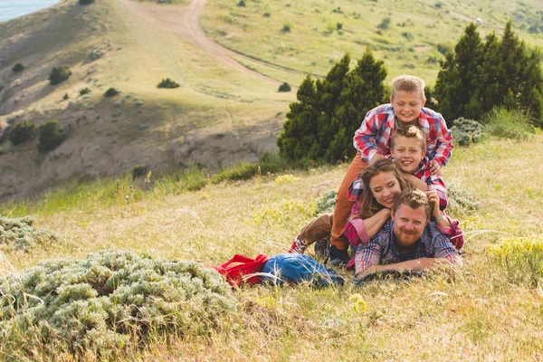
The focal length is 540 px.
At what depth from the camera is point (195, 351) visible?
3475 mm

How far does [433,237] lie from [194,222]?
17.7ft

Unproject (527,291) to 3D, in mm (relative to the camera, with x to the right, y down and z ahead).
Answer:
(1805, 783, 3805)

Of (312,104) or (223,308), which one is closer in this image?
(223,308)

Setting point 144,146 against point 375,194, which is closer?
point 375,194

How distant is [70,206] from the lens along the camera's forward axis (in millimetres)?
14008

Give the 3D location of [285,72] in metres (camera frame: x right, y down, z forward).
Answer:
(1.63, -12.59, 62.75)

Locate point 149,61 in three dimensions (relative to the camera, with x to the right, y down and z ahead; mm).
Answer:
(-14429, -14107, 63875)

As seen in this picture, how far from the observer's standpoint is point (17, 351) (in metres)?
3.43

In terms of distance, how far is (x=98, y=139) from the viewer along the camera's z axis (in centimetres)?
4778

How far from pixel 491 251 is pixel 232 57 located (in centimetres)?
6633

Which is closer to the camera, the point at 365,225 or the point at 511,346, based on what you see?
the point at 511,346

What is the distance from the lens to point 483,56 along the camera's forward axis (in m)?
15.8

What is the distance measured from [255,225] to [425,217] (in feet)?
11.0

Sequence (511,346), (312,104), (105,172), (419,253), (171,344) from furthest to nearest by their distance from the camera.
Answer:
(105,172), (312,104), (419,253), (171,344), (511,346)

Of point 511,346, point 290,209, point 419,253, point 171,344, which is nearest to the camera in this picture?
point 511,346

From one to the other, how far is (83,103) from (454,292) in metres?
53.9

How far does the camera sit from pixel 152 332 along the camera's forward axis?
3660mm

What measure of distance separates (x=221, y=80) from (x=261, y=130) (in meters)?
22.3

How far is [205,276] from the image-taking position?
4.32 metres

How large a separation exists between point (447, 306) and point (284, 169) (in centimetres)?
1192

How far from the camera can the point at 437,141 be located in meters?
5.39

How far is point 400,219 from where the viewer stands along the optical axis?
475cm
